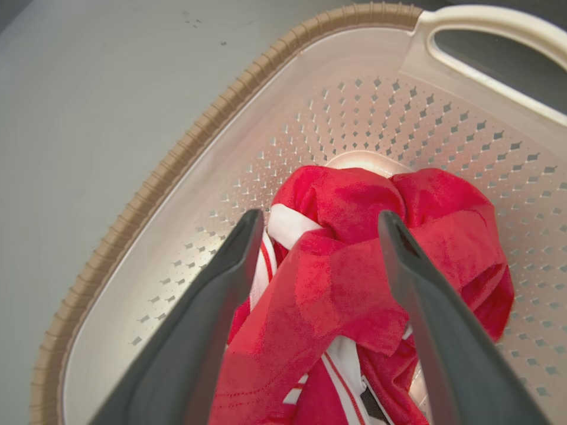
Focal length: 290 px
[request] Please report the distance between the lens and the basket @ (170,164).
[a] 9 cm [b] 14 cm
[reply] b
[request] How far away does pixel (394,238) sit from the point where this was shot?
[a] 9 cm [b] 3 cm [c] 6 cm [d] 4 cm
[reply] a
[request] i need the depth for pixel (224,141)
[a] 29 cm [b] 15 cm
[reply] b
[request] Pixel (538,160) and pixel (215,308): which one is nearer to the camera?
[a] pixel (215,308) [b] pixel (538,160)
[reply] a
[request] distance camera pixel (371,52)
[a] 26 cm [b] 62 cm [c] 40 cm [d] 17 cm
[reply] d
[request] Taking depth into account, what's the distance between pixel (224,141) and the basket @ (170,164)?
[a] 5 cm [b] 3 cm
[reply] b
[request] Checking: how far is pixel (394,238) from pixel (215,308)?
[a] 3 cm [b] 24 cm [c] 12 cm [d] 6 cm
[reply] d
